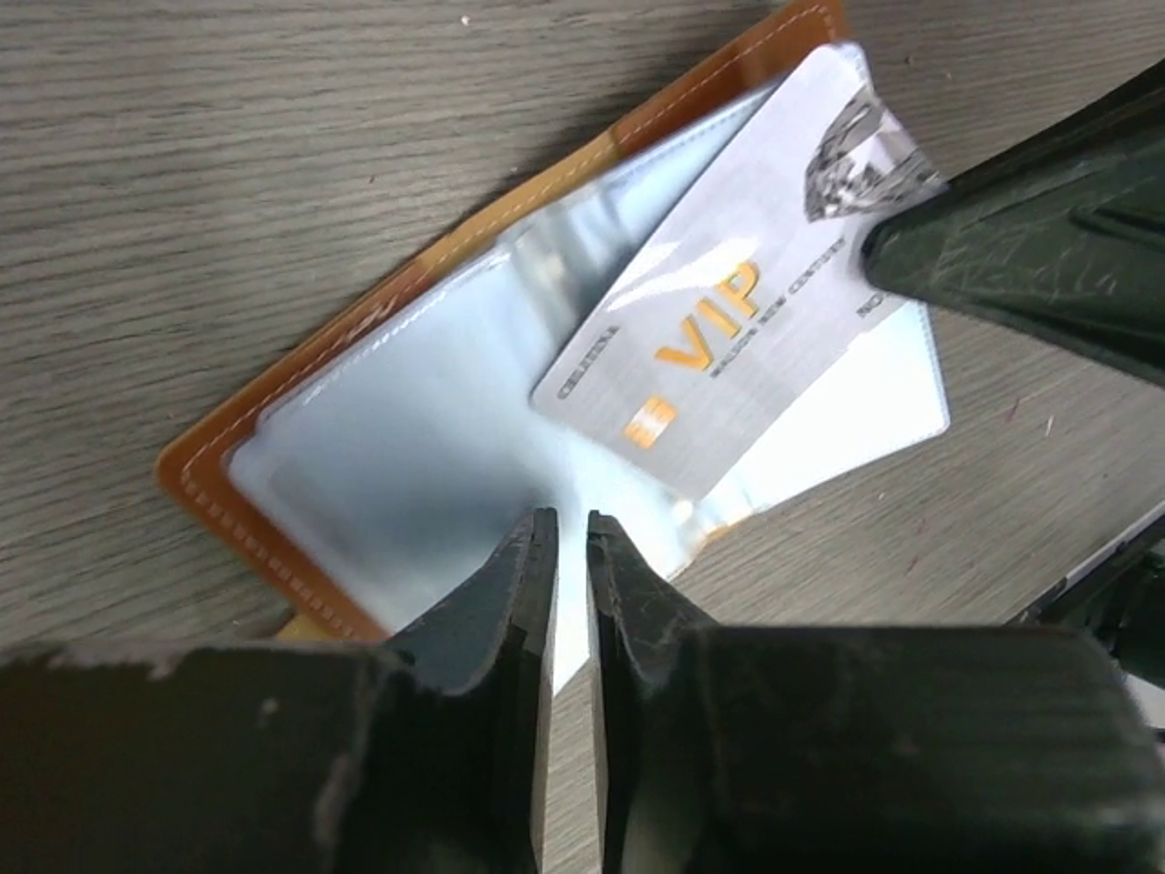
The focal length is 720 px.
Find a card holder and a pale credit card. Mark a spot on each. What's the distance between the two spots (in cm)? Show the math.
Card holder: pixel (192, 465), depth ≈ 11.8 cm
Pale credit card: pixel (747, 295), depth ≈ 14.7 cm
Gap in the image plane ≈ 10.4 cm
Depth gap = 14.7 - 11.8 = 2.9 cm
Straight-line distance = √(gap in the image plane² + depth gap²) = √(10.4² + 2.9²) = 10.8 cm
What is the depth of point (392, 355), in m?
0.127
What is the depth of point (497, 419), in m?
0.140
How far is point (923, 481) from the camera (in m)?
0.251
